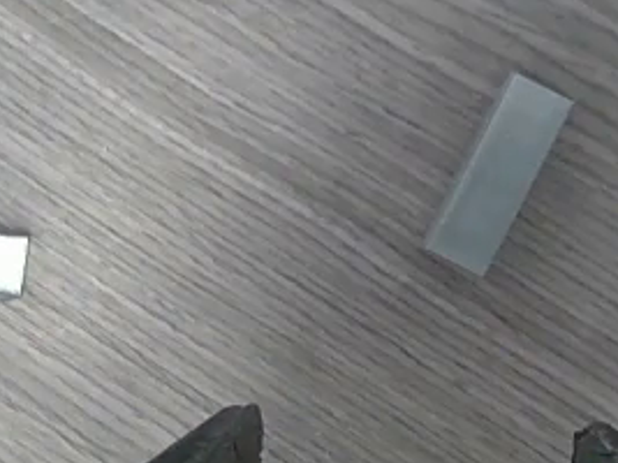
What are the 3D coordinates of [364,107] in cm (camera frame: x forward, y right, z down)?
(17.0, 1.1, -2.2)

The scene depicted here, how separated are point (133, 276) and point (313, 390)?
4.1cm

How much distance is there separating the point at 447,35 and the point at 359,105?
2.0cm

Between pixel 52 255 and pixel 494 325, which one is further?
pixel 52 255

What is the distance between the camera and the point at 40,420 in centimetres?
18.5

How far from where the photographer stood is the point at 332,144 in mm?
171

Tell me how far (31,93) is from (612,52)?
110mm

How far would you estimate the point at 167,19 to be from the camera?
17.9 centimetres

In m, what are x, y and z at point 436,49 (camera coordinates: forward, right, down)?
(0.167, 0.023, -0.033)

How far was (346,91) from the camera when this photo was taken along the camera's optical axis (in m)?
0.171

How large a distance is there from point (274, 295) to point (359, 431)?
0.100ft

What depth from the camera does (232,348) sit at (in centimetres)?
17.6

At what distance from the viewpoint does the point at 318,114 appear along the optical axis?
0.172 meters

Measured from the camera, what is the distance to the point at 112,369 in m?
0.181

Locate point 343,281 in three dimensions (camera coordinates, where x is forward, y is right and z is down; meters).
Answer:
(0.171, 0.007, 0.009)

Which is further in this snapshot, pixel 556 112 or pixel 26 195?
pixel 26 195

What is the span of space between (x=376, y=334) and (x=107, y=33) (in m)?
0.076

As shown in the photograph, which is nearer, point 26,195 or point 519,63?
point 519,63

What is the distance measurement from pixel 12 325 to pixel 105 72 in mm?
53

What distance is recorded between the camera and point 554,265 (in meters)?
0.161

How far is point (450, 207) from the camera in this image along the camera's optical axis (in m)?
0.165
